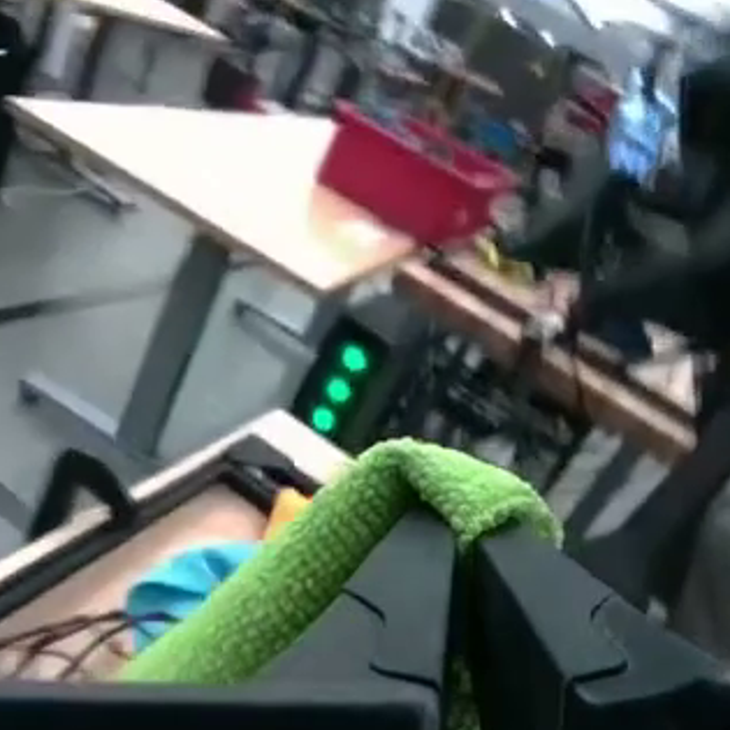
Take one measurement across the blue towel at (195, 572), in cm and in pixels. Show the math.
Physical size ~ 9.9 cm
Endpoints: (134, 618), (237, 543)
Size in the image = sqrt((237 - 134)**2 + (618 - 543)**2) = 127 px
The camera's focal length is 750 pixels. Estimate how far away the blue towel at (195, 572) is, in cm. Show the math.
Depth = focal length * physical size / size in the image = 750 * 9.9 / 127 = 58.5 cm
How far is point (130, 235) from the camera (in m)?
3.48
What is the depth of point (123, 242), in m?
3.38
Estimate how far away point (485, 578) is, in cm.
8.5
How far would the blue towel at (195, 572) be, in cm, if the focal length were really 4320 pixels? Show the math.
Depth = focal length * physical size / size in the image = 4320 * 9.9 / 127 = 336.8 cm
